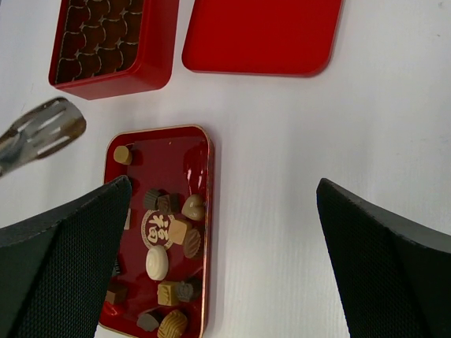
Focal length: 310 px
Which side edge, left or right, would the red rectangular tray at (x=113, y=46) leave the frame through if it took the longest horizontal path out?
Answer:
Right.
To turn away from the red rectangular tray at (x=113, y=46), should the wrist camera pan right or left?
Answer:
Right.
